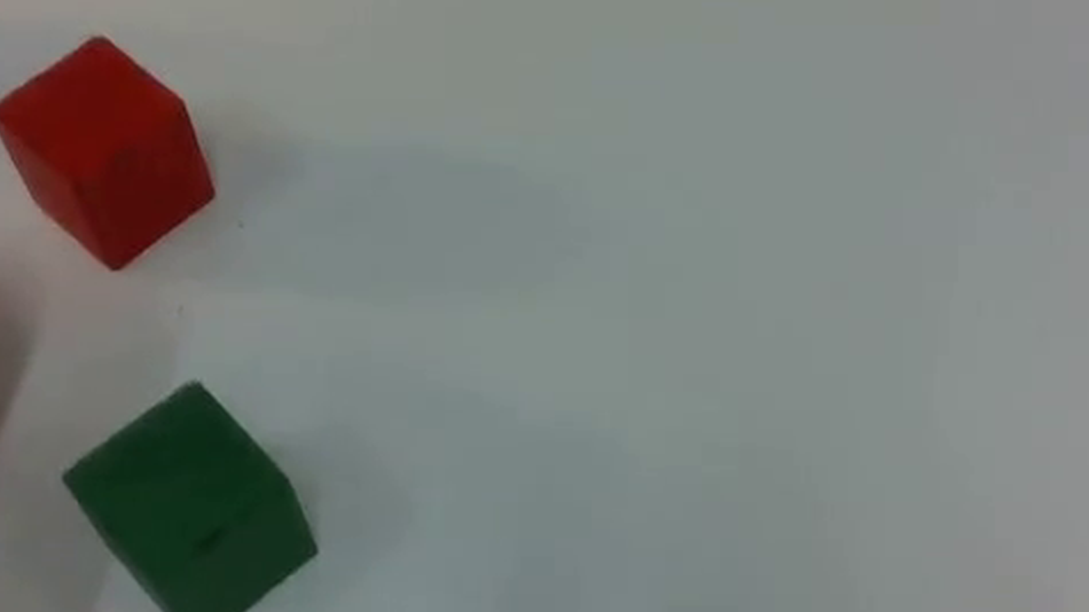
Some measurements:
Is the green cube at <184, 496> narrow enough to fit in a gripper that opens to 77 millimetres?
Yes.

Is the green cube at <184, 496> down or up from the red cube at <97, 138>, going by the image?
Down.

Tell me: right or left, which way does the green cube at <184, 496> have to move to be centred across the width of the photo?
Right.

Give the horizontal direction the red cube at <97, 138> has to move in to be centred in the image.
Right.

